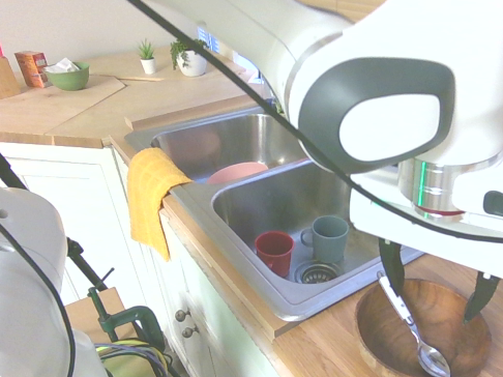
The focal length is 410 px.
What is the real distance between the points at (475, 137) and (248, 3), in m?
0.208
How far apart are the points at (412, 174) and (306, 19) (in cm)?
16.1
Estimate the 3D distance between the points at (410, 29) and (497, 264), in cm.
22.8
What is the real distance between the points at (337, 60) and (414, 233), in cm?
21.2
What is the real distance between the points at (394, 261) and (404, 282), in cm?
5.2
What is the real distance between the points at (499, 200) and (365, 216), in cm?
15.3
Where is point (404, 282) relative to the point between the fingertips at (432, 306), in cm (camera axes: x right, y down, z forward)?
-2.9, -2.6, 1.8
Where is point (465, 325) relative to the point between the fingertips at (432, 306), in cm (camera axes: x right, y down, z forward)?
2.7, 1.6, -3.2
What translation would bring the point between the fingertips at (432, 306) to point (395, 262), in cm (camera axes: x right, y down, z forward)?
-4.9, -5.4, -2.0
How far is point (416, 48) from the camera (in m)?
0.272
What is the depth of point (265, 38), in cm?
35.0
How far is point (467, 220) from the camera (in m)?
0.373
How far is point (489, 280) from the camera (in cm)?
40.6
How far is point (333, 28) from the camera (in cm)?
32.9
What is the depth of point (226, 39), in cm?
34.4
